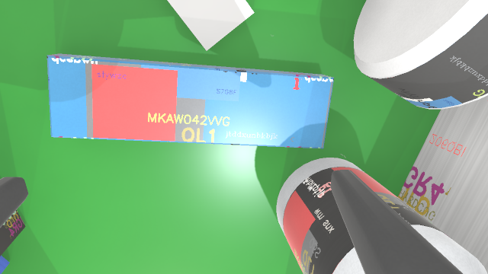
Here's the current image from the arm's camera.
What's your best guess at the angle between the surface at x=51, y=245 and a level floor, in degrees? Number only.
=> 0
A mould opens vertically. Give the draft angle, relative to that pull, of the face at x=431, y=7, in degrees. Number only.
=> 0
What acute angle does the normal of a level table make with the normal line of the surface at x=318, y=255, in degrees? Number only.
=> 90
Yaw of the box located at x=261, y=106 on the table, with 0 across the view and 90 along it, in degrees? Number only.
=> 5
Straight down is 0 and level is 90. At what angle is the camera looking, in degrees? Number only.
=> 18
